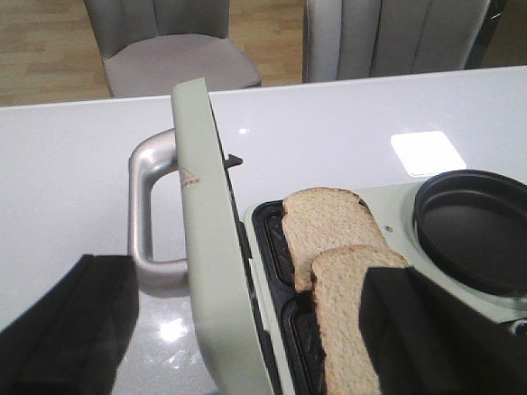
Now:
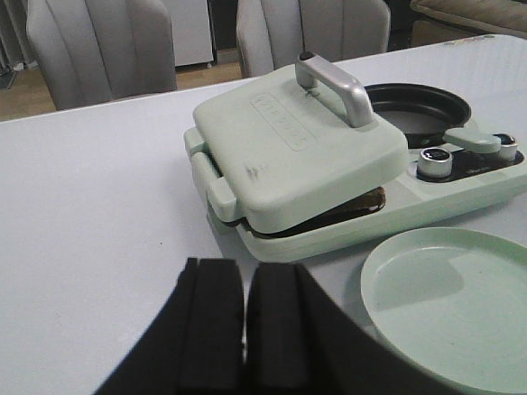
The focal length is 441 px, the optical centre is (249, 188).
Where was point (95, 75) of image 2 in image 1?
[141, 8]
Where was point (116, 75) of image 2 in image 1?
[165, 10]
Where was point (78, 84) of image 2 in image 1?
[123, 18]
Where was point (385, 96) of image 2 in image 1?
[474, 183]
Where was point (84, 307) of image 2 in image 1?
out of view
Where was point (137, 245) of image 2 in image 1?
[164, 346]
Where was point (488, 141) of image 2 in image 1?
out of view
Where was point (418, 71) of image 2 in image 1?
[513, 110]
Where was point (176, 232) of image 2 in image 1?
hidden
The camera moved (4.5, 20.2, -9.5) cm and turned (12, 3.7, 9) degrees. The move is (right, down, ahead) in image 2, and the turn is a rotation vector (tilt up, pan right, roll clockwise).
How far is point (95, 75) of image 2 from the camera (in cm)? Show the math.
Match in image 1: (141, 8)
Lens distortion: small
Corrected for the turn = (141, 8) rotated by (-12, -3.7, -9) degrees = (98, 126)
Disparity in y = 126 − 75 = 51 px
Pixels from centre = 126 − 188 = -62 px
Depth = (focal length × move down − pixels from centre × move ahead) / disparity = (441 × 20.2 − (-62) × (-9.5)) / 51 = (8908.2 − 589) / 51 = 8319.2 / 51 = 163.1 cm
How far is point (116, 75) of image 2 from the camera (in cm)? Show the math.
Match in image 1: (165, 10)
Lens distortion: small
Corrected for the turn = (165, 10) rotated by (-12, -3.7, -9) degrees = (122, 125)
Disparity in y = 125 − 75 = 50 px
Pixels from centre = 125 − 188 = -63 px
Depth = (focal length × move down − pixels from centre × move ahead) / disparity = (441 × 20.2 − (-63) × (-9.5)) / 50 = (8908.2 − 598.5) / 50 = 8309.7 / 50 = 166.2 cm
